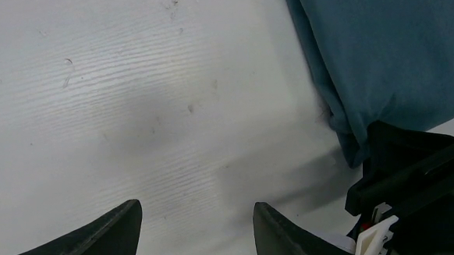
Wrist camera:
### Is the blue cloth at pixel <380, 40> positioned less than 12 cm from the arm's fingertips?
No

